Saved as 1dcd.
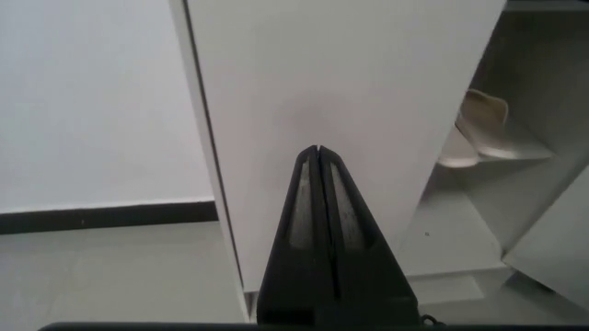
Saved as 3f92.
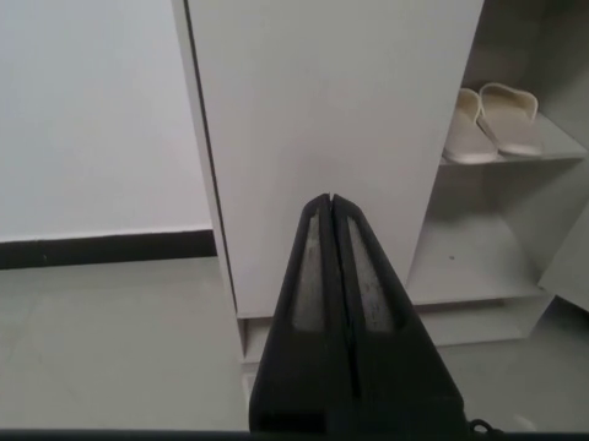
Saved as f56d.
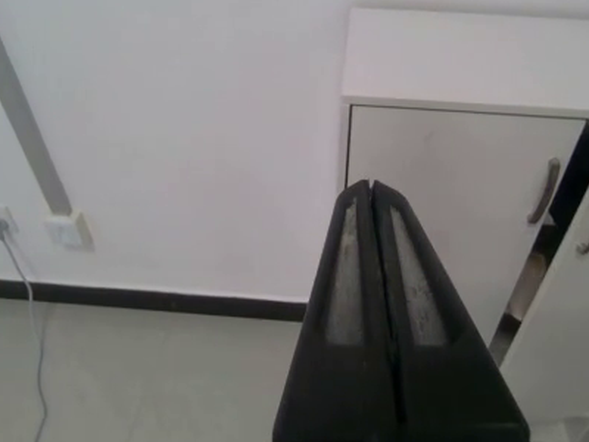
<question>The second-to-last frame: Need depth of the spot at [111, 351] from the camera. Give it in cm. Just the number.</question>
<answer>65.3</answer>
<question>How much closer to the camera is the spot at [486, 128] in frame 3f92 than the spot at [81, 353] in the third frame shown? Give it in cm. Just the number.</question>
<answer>56.7</answer>
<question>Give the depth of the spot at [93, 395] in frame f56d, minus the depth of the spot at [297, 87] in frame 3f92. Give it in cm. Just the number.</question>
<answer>69.1</answer>
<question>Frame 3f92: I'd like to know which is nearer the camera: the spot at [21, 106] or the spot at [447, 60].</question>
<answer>spot at [447, 60]</answer>
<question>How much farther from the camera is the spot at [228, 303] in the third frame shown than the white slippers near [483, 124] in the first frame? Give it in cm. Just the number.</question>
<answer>65.9</answer>
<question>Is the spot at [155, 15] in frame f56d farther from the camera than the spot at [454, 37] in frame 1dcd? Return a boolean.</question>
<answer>true</answer>
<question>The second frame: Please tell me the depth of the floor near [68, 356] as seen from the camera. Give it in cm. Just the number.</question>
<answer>64.6</answer>
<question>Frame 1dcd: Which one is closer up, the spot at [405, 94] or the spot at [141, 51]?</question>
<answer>spot at [405, 94]</answer>
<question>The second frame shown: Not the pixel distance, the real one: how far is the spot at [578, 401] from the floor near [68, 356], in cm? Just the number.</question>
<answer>80.1</answer>
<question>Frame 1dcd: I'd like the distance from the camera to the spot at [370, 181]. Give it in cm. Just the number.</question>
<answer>32.2</answer>
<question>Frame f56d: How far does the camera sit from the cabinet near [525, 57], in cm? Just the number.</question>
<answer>51.8</answer>
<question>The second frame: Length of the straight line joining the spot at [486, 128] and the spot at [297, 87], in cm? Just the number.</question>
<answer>30.8</answer>
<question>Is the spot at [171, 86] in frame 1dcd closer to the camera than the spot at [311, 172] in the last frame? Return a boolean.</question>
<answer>true</answer>
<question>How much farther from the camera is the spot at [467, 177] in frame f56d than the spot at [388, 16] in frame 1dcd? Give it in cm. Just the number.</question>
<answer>29.2</answer>
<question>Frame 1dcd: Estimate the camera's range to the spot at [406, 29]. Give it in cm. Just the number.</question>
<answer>21.6</answer>
